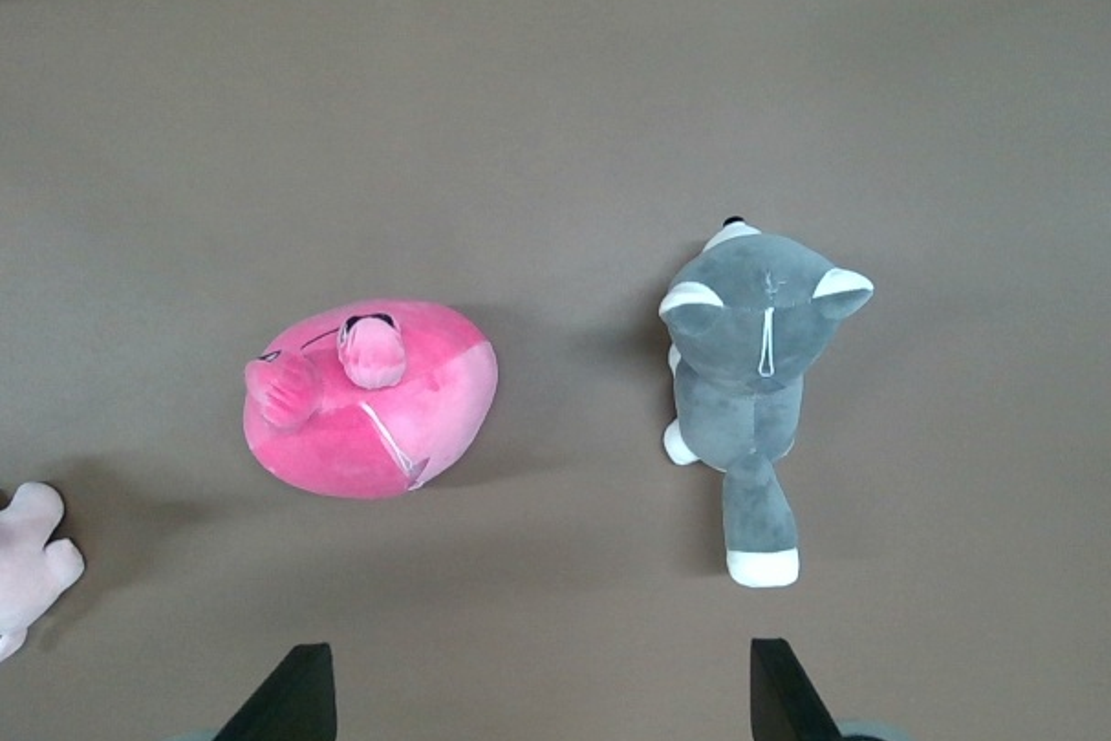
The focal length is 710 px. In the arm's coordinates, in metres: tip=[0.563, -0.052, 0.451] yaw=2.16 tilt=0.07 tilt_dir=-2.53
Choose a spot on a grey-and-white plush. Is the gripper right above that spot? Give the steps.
Grey-and-white plush: at (755, 310)
Going straight down, the gripper lands at: (574, 443)
Gap right in the picture ~ 0.120 m
Gap up in the picture ~ 0.102 m
Picture right, in the arm's axes = (cos(yaw), sin(yaw)) = (cos(2.16), sin(2.16)) = (-0.556, 0.831)
Picture up, in the arm's axes = (-sin(yaw), cos(yaw)) = (-0.831, -0.556)
Move = gap right * picture right + gap up * picture up = 0.120 * (-0.556, 0.831) + 0.102 * (-0.831, -0.556) = (-0.151, 0.043) m
Goal = tip + move = (0.563, -0.052) + (-0.151, 0.043) = (0.412, -0.009) m
Length of the move = sqrt((-0.151)**2 + 0.043**2) = 0.157 m
Lined up (within 0.02 m)? 0.157 >= 0.02, so no
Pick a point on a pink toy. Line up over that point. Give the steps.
Pink toy: at (372, 394)
Going straight down, the gripper lands at: (574, 443)
Gap right in the picture ~ -0.128 m
Gap up in the picture ~ 0.050 m
Picture right, in the arm's axes = (cos(yaw), sin(yaw)) = (cos(2.16), sin(2.16)) = (-0.556, 0.831)
Picture up, in the arm's axes = (-sin(yaw), cos(yaw)) = (-0.831, -0.556)
Move = gap right * picture right + gap up * picture up = -0.128 * (-0.556, 0.831) + 0.050 * (-0.831, -0.556) = (0.030, -0.134) m
Goal = tip + move = (0.563, -0.052) + (0.030, -0.134) = (0.593, -0.186) m
Length of the move = sqrt(0.030**2 + (-0.134)**2) = 0.137 m
Lined up to begin with (within 0.02 m)? 0.137 >= 0.02, so no
